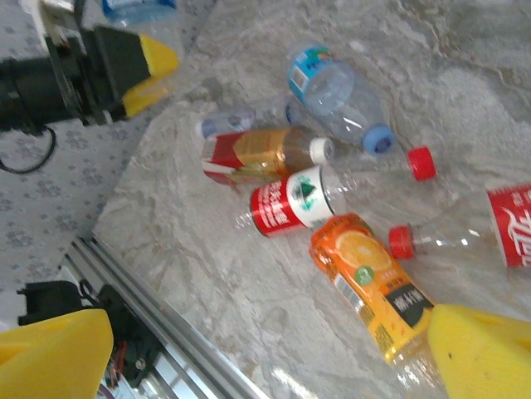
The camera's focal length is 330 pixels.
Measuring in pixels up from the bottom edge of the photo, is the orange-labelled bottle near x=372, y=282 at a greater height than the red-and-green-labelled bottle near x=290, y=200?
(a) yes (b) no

b

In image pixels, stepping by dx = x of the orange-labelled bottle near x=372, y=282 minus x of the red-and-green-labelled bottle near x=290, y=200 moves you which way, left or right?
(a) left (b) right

b

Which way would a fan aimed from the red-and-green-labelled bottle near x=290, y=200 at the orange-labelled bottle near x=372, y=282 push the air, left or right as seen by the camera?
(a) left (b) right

b

